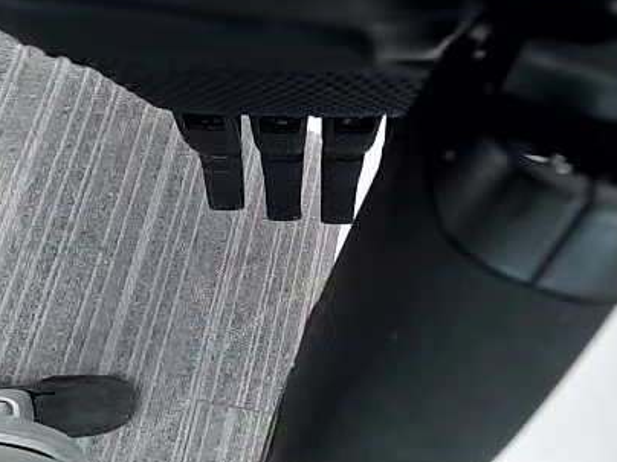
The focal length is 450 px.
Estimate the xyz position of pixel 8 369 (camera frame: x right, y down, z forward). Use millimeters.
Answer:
(-349, 162, 520)

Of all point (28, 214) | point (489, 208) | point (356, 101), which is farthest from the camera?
point (28, 214)

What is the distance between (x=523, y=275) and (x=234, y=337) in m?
0.611

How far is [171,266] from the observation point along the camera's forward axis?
0.616m

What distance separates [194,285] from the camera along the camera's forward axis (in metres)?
0.622

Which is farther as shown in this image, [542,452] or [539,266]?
[542,452]

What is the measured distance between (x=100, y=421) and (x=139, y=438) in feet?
0.184

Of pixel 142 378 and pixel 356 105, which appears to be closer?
pixel 356 105

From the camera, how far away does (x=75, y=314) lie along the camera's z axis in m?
0.560

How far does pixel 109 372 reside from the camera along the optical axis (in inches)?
21.98

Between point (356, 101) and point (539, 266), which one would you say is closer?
point (539, 266)

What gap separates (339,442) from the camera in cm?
6.8

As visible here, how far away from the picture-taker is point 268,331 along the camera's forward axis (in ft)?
2.135

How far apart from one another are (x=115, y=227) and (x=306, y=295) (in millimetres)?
286

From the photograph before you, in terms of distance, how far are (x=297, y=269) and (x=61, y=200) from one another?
332 millimetres

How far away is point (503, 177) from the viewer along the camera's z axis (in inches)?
1.78

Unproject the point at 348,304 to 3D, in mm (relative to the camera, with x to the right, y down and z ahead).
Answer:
(6, 10, 61)

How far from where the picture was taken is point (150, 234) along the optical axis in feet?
2.021

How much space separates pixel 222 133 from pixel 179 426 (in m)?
0.556

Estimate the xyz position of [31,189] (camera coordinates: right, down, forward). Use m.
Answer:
(-0.347, -0.051, 0.571)

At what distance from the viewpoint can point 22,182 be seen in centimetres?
56.9

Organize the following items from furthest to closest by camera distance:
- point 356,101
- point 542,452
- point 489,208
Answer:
point 542,452 → point 356,101 → point 489,208
